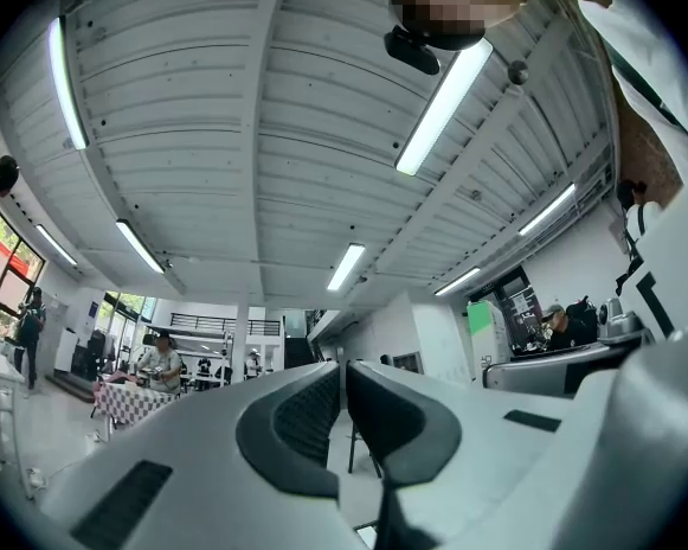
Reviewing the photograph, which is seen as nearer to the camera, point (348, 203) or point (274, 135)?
point (274, 135)

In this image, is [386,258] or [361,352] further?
[361,352]

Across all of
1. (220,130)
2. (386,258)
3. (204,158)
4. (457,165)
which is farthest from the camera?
(386,258)

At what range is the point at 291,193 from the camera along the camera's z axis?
182.4 centimetres

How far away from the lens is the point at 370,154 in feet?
4.97

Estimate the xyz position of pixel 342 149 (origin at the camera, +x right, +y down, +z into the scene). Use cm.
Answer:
(-0.8, -116.2, 145.8)

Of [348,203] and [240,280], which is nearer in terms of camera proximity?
[348,203]

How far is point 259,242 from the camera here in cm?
242.3

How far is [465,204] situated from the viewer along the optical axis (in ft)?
6.94

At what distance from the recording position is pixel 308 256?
2.86 m

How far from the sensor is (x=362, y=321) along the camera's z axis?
548.6 centimetres

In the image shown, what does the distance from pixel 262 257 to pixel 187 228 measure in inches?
47.26

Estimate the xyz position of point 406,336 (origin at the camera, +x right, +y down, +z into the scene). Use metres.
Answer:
(1.448, 1.408, 3.865)

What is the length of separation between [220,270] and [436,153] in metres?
3.64

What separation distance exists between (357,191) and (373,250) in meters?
1.18

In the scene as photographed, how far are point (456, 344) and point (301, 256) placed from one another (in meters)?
4.08

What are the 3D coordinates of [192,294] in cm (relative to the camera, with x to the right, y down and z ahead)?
(-341.6, 44.0, 328.6)

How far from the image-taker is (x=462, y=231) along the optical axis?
103.56 inches

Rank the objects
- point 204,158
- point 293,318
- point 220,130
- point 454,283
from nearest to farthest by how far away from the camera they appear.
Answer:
point 220,130 → point 204,158 → point 454,283 → point 293,318

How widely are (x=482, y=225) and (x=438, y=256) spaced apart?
39.13 inches

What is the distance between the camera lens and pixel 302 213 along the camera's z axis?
208.7 cm

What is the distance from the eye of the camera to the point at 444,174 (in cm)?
171.1

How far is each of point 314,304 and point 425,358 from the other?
109.89 inches
